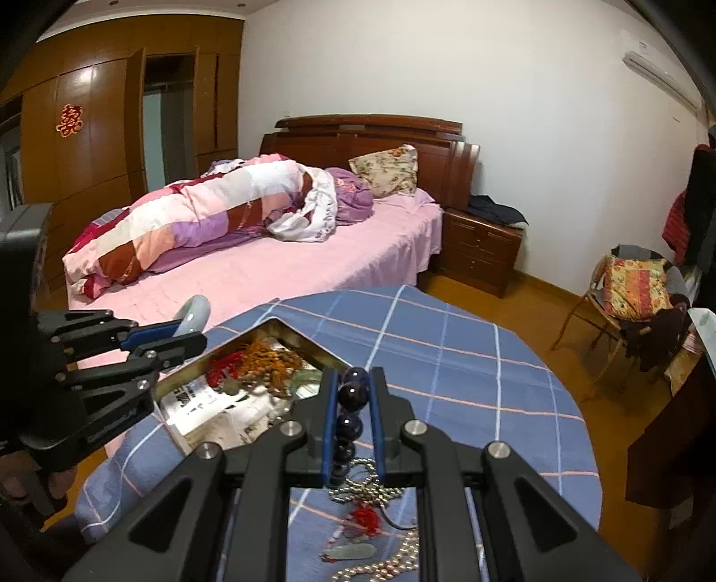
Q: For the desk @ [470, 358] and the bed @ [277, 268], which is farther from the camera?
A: The bed.
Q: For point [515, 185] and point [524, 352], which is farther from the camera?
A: Point [515, 185].
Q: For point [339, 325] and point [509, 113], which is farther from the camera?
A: Point [509, 113].
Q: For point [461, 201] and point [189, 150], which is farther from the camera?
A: Point [189, 150].
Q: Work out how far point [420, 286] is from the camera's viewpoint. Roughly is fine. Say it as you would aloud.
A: One hundred sixty-eight centimetres.
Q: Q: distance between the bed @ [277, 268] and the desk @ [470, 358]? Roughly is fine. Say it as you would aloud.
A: Sixty-eight centimetres.
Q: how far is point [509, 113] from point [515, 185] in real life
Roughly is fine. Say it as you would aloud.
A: Fifty-four centimetres.
